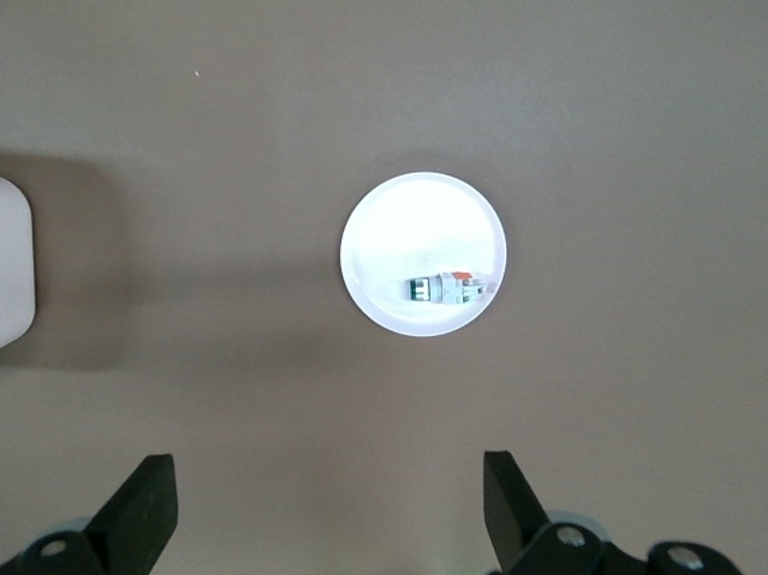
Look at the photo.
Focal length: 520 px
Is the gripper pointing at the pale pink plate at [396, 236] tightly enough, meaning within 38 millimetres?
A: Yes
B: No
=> B
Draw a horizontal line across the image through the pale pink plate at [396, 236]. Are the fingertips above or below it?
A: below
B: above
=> A
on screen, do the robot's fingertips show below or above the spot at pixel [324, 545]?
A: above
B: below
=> A
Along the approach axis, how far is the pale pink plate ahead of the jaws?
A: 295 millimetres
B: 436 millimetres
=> B
